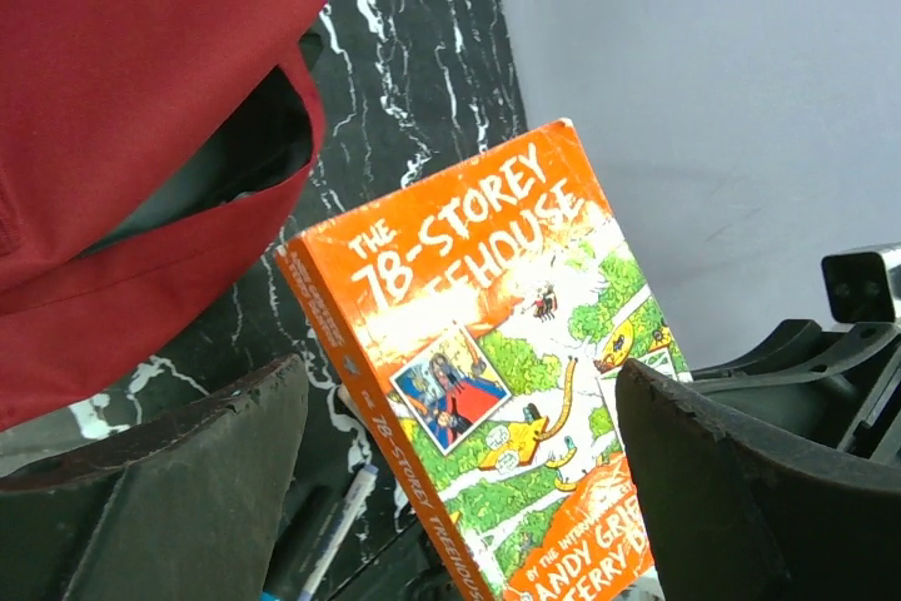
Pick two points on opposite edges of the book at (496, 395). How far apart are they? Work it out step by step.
True size ≈ 14.2 cm
Edge pixels: (382, 450), (662, 317)
Size in pixels = sqrt((662 - 382)^2 + (450 - 317)^2) = 310 px
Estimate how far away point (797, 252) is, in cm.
56.3
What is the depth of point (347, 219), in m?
0.20
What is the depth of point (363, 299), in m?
0.20
